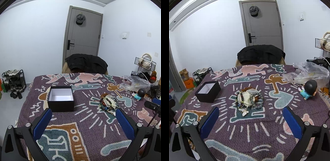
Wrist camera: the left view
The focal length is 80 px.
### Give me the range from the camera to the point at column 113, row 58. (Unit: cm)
134.5 cm

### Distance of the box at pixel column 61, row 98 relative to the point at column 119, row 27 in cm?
155.7 cm

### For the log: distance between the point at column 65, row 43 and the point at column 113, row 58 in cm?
107.9 cm

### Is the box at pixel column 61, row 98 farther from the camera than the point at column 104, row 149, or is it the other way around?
the box at pixel column 61, row 98

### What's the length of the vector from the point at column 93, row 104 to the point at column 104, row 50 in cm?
156.0 cm

